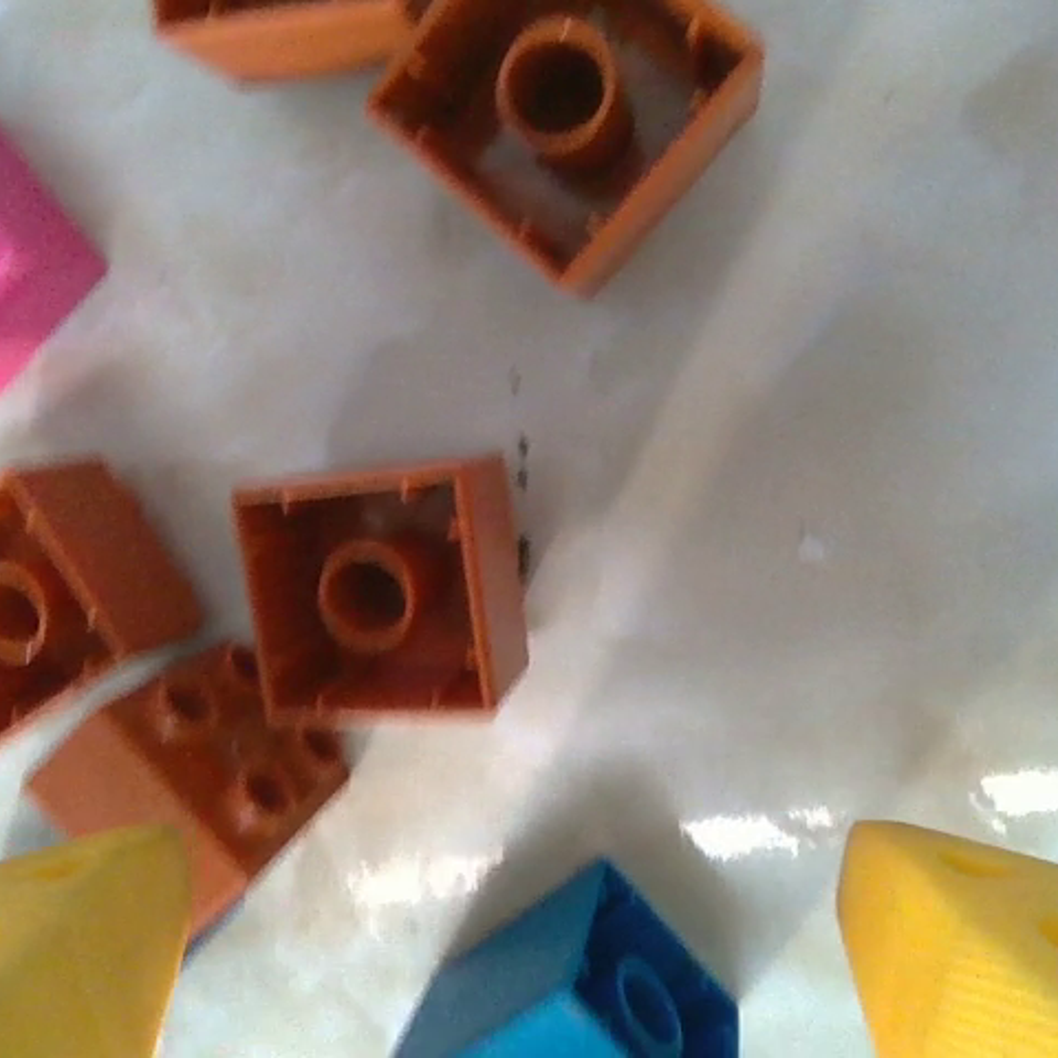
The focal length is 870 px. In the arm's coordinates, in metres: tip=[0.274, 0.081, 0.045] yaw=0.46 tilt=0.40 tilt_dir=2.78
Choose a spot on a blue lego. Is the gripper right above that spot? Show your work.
Blue lego: pixel (585, 979)
Going straight down, the gripper lands at: (582, 734)
Offset right in the image ≈ 0.005 m
Offset up in the image ≈ -0.025 m
Image right, in the arm's axes = (cos(yaw), sin(yaw)) = (cos(0.46), sin(0.46)) = (0.896, 0.444)
Image up, in the arm's axes = (-sin(yaw), cos(yaw)) = (-0.444, 0.896)
Move = offset right * image right + offset up * image up = 0.005 * (0.896, 0.444) + (-0.025) * (-0.444, 0.896) = (0.016, -0.020) m
New position = tip + move = (0.274, 0.081) + (0.016, -0.020) = (0.290, 0.061) m
Distance to move = sqrt(0.016^2 + (-0.020)^2) = 0.026 m
Lined up (within 0.02 m)? 0.026 >= 0.02, so no
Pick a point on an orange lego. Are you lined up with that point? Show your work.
Orange lego: pixel (47, 583)
Going straight down, the gripper lands at: (582, 734)
Offset right in the image ≈ -0.074 m
Offset up in the image ≈ 0.024 m
Image right, in the arm's axes = (cos(yaw), sin(yaw)) = (cos(0.46), sin(0.46)) = (0.896, 0.444)
Image up, in the arm's axes = (-sin(yaw), cos(yaw)) = (-0.444, 0.896)
Move = offset right * image right + offset up * image up = -0.074 * (0.896, 0.444) + 0.024 * (-0.444, 0.896) = (-0.077, -0.011) m
New position = tip + move = (0.274, 0.081) + (-0.077, -0.011) = (0.197, 0.070) m
Distance to move = sqrt((-0.077)^2 + (-0.011)^2) = 0.078 m
Lined up (within 0.02 m)? 0.078 >= 0.02, so no
